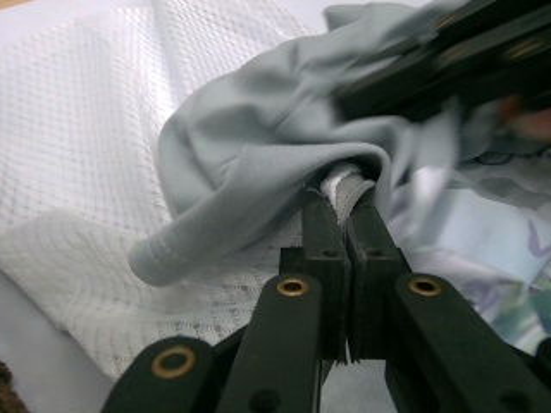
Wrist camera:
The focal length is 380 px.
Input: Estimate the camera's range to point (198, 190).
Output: Around 5.6 in.
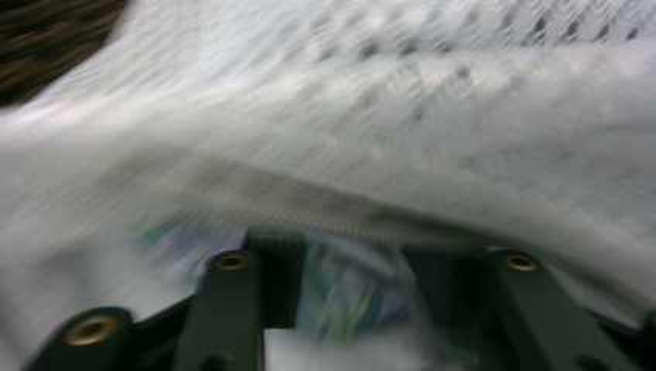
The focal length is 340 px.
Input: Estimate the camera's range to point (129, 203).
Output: Around 4.6 in.
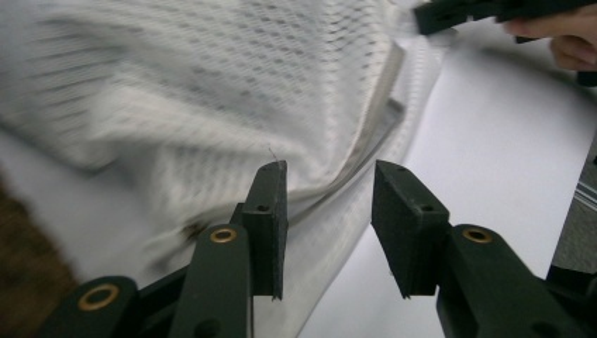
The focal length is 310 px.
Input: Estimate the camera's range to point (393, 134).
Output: Around 7.5 in.
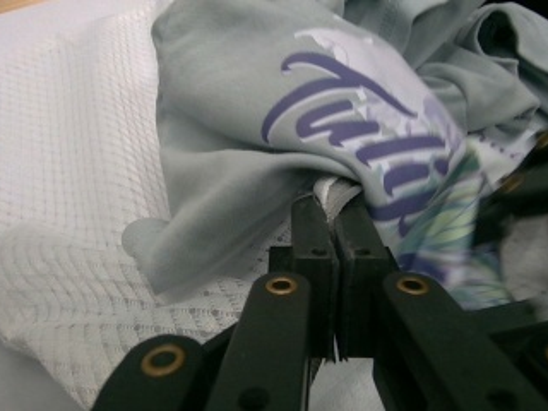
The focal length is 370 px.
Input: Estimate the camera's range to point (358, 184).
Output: Around 4.0 in.
